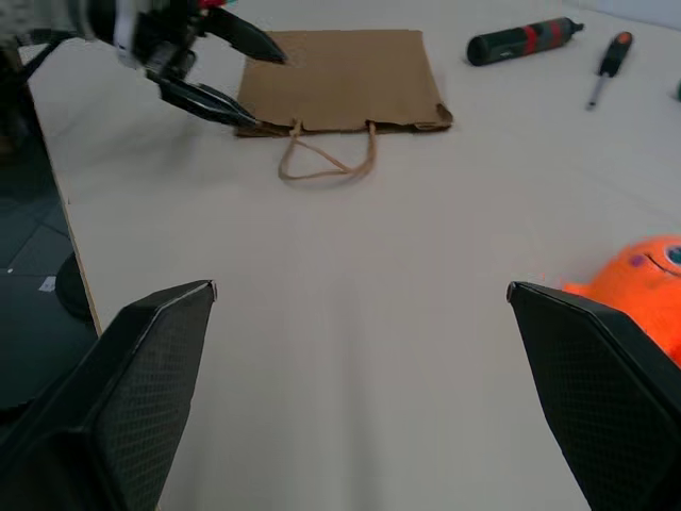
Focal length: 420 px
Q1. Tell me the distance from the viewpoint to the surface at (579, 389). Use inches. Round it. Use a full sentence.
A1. The z-distance from the camera to the surface at (579, 389) is 3in.

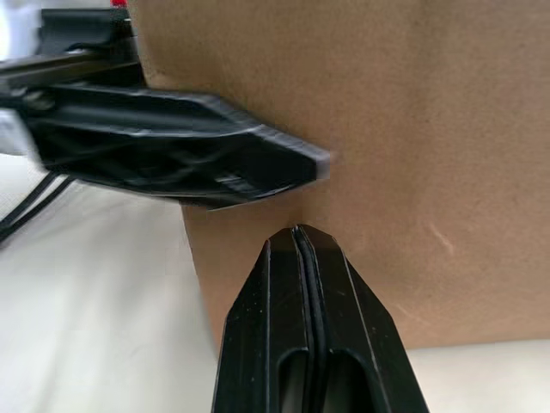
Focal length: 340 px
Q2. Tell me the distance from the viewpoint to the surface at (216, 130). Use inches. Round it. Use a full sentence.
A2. The z-distance from the camera to the surface at (216, 130) is 3in.

